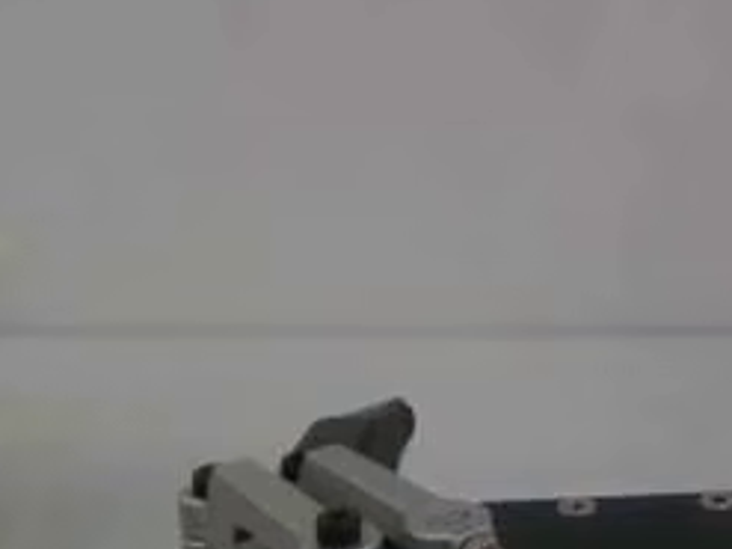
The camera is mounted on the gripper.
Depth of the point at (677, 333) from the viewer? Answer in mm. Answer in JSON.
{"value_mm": 699}
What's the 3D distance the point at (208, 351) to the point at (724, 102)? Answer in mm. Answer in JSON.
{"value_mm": 406}
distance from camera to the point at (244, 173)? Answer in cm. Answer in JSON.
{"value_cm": 72.6}
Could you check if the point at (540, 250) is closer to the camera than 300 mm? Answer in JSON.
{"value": false}
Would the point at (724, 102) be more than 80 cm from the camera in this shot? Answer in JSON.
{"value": false}
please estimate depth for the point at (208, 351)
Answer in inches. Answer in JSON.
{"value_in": 29.2}
